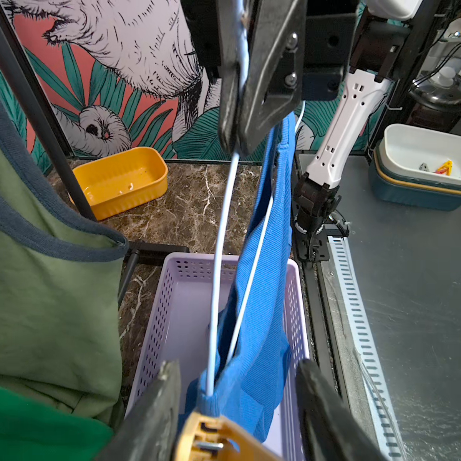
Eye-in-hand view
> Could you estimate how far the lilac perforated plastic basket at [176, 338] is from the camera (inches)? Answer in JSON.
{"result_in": 19.1}
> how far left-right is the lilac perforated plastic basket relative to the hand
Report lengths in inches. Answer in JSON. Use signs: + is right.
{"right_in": -4.3}
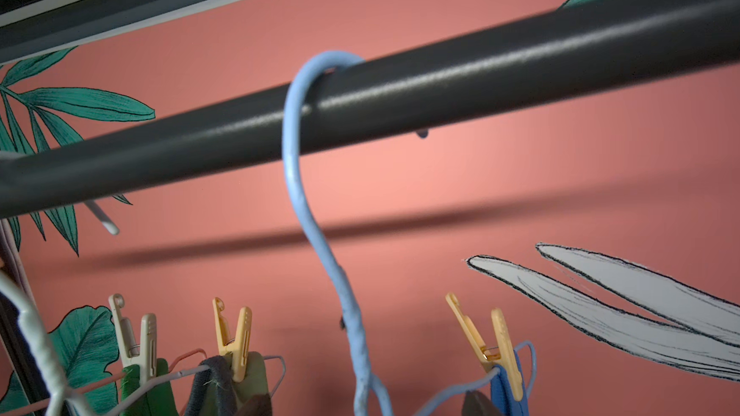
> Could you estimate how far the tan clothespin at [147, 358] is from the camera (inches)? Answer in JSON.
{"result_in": 9.0}
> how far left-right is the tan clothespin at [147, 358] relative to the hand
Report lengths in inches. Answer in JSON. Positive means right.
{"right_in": -6.9}
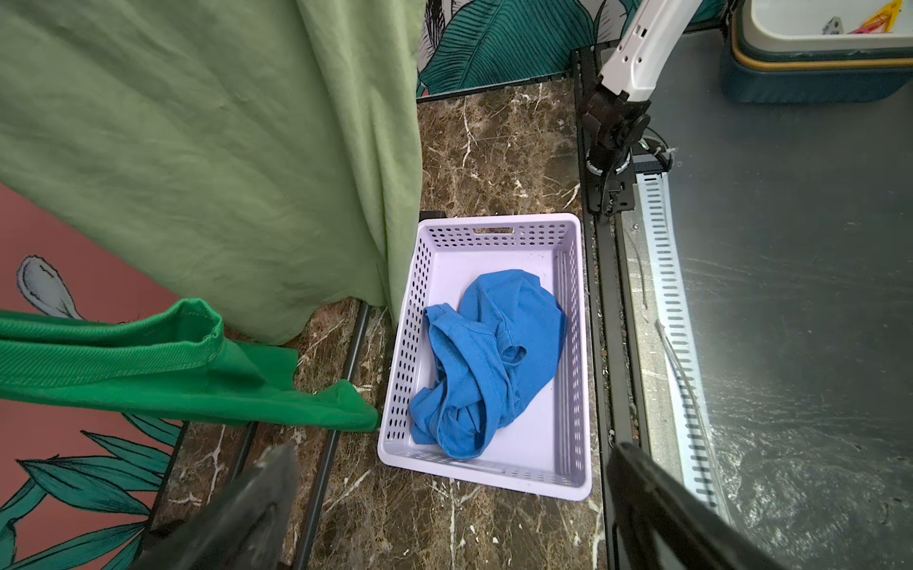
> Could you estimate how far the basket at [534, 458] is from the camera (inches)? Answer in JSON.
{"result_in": 17.0}
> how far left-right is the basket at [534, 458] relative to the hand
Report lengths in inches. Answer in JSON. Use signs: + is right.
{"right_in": 4.6}
